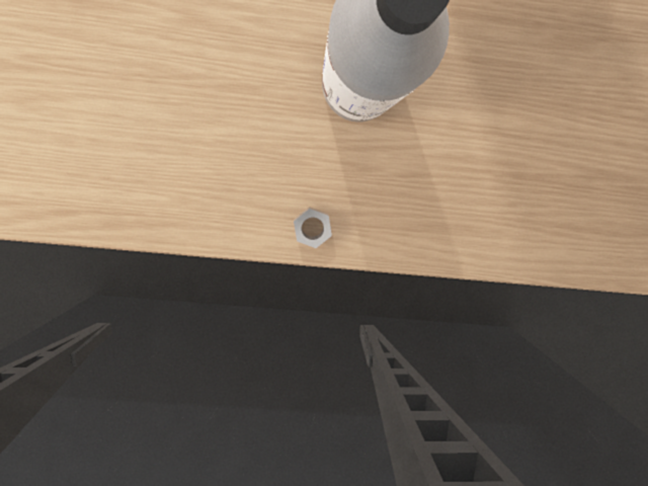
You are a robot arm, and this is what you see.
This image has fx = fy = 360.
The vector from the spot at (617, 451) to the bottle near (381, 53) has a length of 808 millimetres.
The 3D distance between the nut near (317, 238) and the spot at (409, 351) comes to 686 millimetres.
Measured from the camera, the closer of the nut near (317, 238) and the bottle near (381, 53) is the bottle.
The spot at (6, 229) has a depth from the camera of 329 millimetres.
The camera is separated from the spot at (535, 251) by 354 millimetres.
